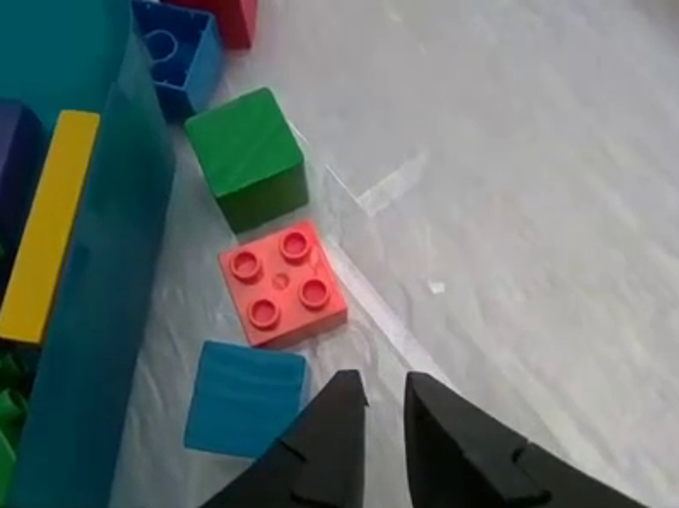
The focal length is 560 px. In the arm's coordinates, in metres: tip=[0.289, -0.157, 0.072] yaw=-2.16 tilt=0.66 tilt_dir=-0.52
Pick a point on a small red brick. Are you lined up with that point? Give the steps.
Small red brick: at (284, 281)
Going straight down, the gripper lands at: (368, 435)
Error right in the picture ≈ -0.026 m
Error up in the picture ≈ 0.045 m
Picture right, in the arm's axes = (cos(yaw), sin(yaw)) = (cos(-2.16), sin(-2.16)) = (-0.556, -0.831)
Picture up, in the arm's axes = (-sin(yaw), cos(yaw)) = (0.831, -0.556)
Move = error right × picture right + error up × picture up = -0.026 × (-0.556, -0.831) + 0.045 × (0.831, -0.556) = (0.052, -0.003) m
New position = tip + move = (0.289, -0.157) + (0.052, -0.003) = (0.341, -0.160) m
Length of the move = √(0.052² + (-0.003)²) = 0.052 m
Lined up (within 0.02 m)? 0.052 ≥ 0.02, so no
